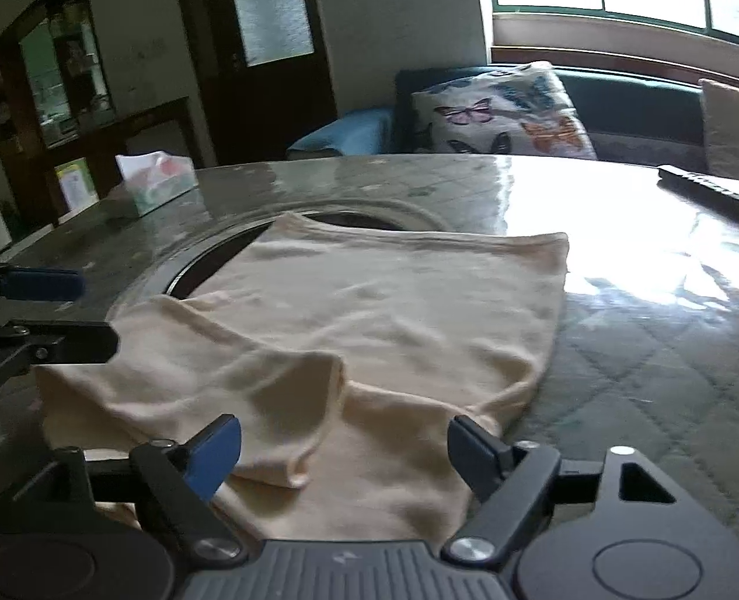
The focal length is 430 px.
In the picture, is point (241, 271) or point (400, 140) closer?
point (241, 271)

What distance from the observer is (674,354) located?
220 mm

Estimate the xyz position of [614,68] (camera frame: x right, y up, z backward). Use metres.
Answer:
(1.209, 1.142, -1.664)

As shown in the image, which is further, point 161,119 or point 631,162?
point 161,119

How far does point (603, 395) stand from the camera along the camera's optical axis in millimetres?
207

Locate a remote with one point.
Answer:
[712, 194]

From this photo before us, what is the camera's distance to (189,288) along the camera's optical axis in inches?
14.68

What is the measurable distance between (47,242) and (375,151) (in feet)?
3.921

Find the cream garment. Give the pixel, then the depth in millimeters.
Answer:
[391, 322], 283 millimeters

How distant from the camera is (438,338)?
0.263 m

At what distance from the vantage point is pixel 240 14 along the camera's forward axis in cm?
208.9

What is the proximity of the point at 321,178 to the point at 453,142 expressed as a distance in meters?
1.007

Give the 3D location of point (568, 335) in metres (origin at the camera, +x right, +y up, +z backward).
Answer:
(0.125, -0.021, -0.252)

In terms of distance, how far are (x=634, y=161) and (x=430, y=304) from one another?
167.5 cm

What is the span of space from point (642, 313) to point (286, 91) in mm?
2341

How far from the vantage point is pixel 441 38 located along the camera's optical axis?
65.70 inches

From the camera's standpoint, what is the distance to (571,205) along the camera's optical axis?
1.358 feet

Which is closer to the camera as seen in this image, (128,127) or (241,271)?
(241,271)

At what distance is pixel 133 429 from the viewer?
0.614 feet
